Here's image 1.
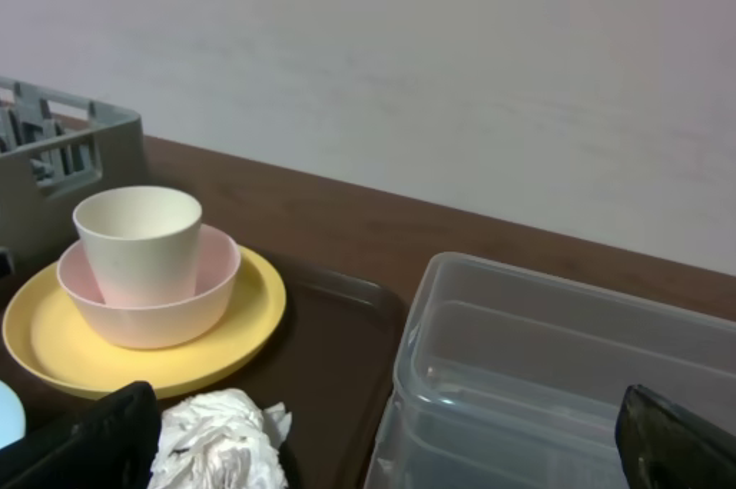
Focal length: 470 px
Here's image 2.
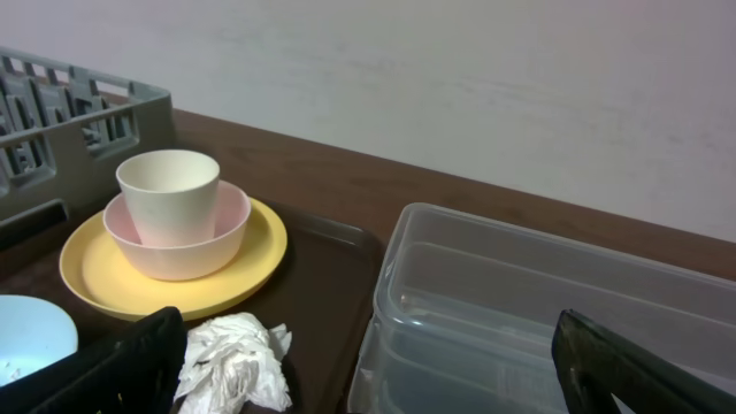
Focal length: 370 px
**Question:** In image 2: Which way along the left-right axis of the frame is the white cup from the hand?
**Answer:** left

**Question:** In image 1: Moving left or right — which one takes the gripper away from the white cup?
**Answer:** right

